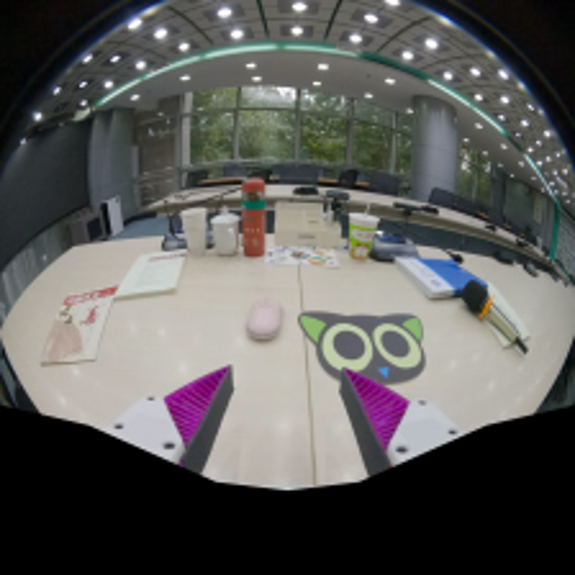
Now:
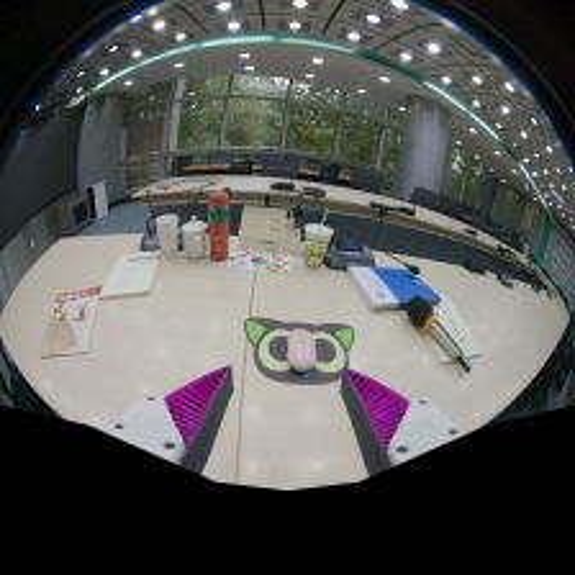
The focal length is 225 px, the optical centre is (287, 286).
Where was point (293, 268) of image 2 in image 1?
[339, 260]
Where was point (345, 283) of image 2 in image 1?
[395, 274]
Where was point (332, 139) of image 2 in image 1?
[344, 148]
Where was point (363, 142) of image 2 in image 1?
[373, 149]
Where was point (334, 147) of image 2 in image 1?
[348, 155]
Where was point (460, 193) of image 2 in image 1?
[473, 193]
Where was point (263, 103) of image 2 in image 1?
[272, 116]
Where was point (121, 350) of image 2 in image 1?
[140, 356]
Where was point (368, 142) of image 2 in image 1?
[379, 149]
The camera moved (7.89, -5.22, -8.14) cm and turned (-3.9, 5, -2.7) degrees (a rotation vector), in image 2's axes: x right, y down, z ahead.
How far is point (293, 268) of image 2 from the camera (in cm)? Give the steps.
Same point in image 1: (339, 260)
Lens distortion: small
Without the rotation = (339, 260) rotated by (3.9, -5, 2.7) degrees = (321, 247)
Parallax in x = 321 - 293 = 28 px
Pixels from centre = 321 - 287 = 34 px
Depth = (focal length * move right - pixels from centre * move ahead) / parallax = (225 * 7.89 - 34 * (-8.14)) / 28 = (1775.25 - (-276.76)) / 28 = 2052.01 / 28 = 73.3 cm
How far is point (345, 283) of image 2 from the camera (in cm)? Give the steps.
Same point in image 1: (395, 274)
Lens distortion: too large to triangulate
Depth: about 69.6 cm
